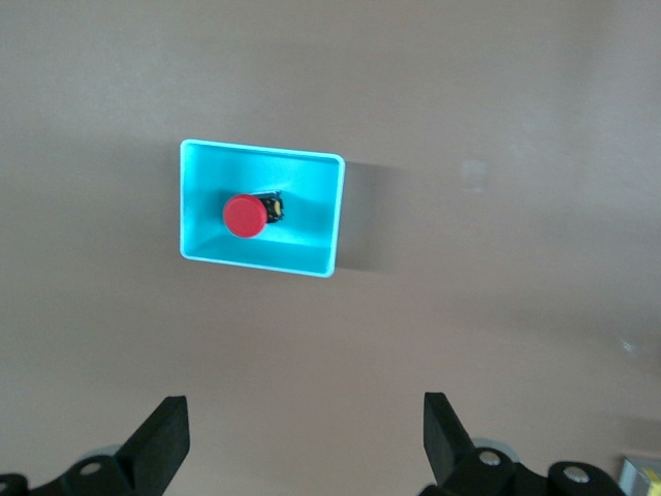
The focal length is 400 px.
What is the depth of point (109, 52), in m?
0.40
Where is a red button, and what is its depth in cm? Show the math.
Position in the image: (244, 212)
Endpoints: (229, 200), (260, 230)
Size in the image = √((260 - 229)² + (230 - 200)²) = 43 px
True size ≈ 3.7 cm
Distance from the camera = focal length × true size / size in the image = 400 × 3.7 / 43 = 34.4 cm
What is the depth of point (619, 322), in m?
0.41
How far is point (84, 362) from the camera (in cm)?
49.8
